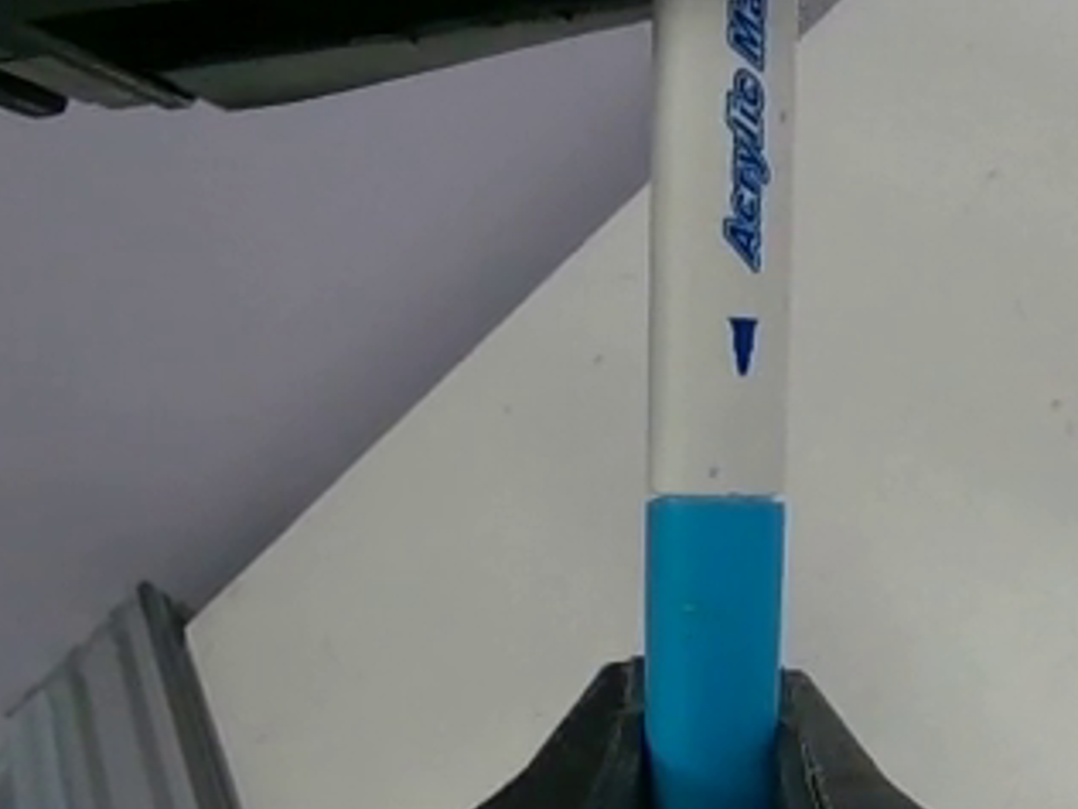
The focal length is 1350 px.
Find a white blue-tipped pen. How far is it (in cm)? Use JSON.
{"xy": [728, 8], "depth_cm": 11.1}
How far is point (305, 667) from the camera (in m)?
0.57
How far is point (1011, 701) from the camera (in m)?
0.38
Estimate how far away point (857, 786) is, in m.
0.11
